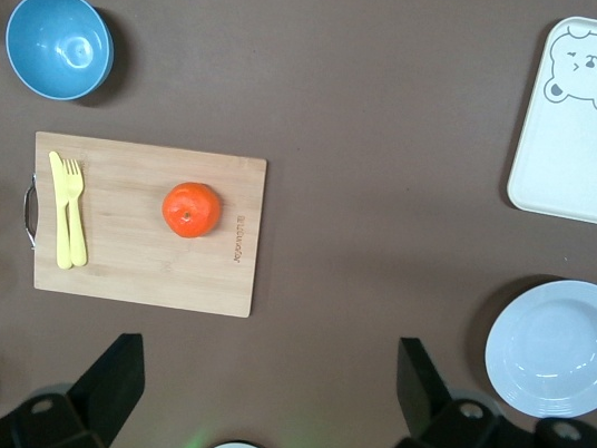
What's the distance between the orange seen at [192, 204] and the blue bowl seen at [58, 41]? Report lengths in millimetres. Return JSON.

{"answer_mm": 285}

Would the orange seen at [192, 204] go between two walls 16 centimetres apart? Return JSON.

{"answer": true}

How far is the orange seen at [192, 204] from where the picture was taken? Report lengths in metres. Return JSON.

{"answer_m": 0.561}

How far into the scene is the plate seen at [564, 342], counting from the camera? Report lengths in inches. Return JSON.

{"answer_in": 25.6}

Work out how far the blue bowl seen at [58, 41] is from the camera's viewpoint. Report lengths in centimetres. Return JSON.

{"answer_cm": 57.4}

